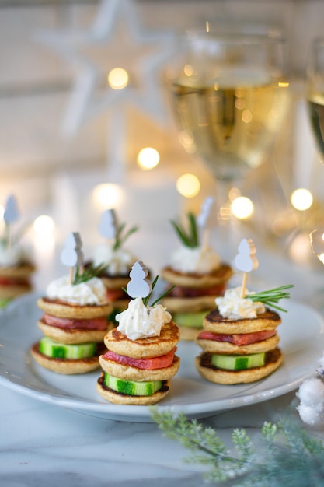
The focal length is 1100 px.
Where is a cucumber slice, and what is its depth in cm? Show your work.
Location: (67, 349)
Endpoints: (39, 347), (95, 352)
Apparent size = √((95 − 39)² + (352 − 347)²) = 56 px
Actual size ≈ 3.1 cm
Depth = focal length × actual size ÷ apparent size = 1100 × 3.1 ÷ 56 = 60.9 cm
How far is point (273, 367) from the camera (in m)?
0.581
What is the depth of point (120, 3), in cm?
85.3
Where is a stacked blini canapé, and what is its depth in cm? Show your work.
Location: (139, 352)
Endpoints: (131, 404), (142, 264)
Apparent size = √((142 − 131)² + (404 − 264)²) = 140 px
Actual size ≈ 7.0 cm
Depth = focal length × actual size ÷ apparent size = 1100 × 7.0 ÷ 140 = 55.0 cm
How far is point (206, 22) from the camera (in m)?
0.954
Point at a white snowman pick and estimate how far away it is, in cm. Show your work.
Location: (245, 261)
Endpoints: (242, 297), (248, 239)
Apparent size = √((248 − 242)² + (297 − 239)²) = 58 px
Actual size ≈ 3.1 cm
Depth = focal length × actual size ÷ apparent size = 1100 × 3.1 ÷ 58 = 58.8 cm
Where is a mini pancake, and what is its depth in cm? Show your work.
Location: (238, 374)
Endpoints: (199, 372), (278, 366)
Apparent size = √((278 − 199)² + (372 − 366)²) = 79 px
Actual size ≈ 4.2 cm
Depth = focal length × actual size ÷ apparent size = 1100 × 4.2 ÷ 79 = 58.5 cm
